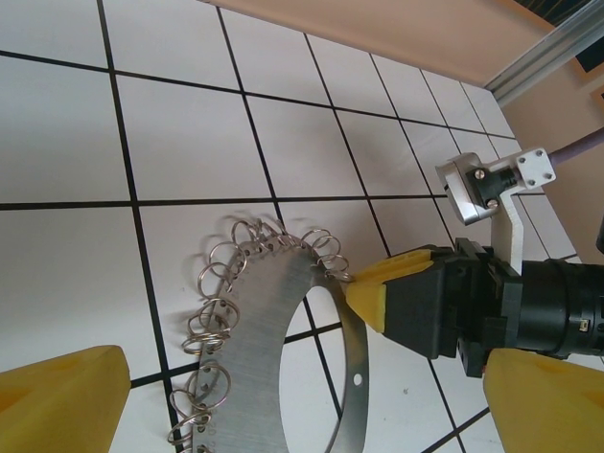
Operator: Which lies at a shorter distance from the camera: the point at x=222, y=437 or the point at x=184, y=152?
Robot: the point at x=222, y=437
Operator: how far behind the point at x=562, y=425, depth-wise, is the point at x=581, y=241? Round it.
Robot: approximately 54 cm
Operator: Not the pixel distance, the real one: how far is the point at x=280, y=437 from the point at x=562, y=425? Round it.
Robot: approximately 18 cm
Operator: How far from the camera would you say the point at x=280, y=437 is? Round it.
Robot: approximately 21 cm
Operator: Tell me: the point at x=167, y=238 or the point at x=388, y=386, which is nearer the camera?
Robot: the point at x=167, y=238
